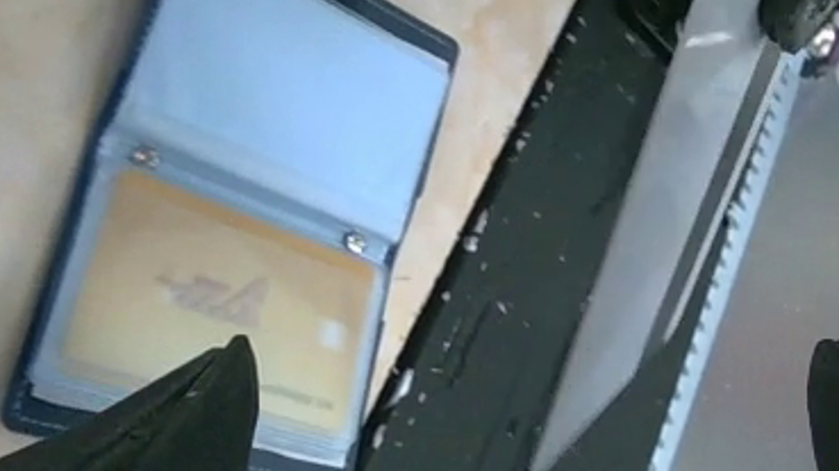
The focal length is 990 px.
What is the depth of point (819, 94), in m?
0.51
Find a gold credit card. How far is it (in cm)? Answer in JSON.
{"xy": [203, 274], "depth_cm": 27.9}
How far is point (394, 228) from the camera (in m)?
0.32
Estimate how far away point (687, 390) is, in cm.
41.4
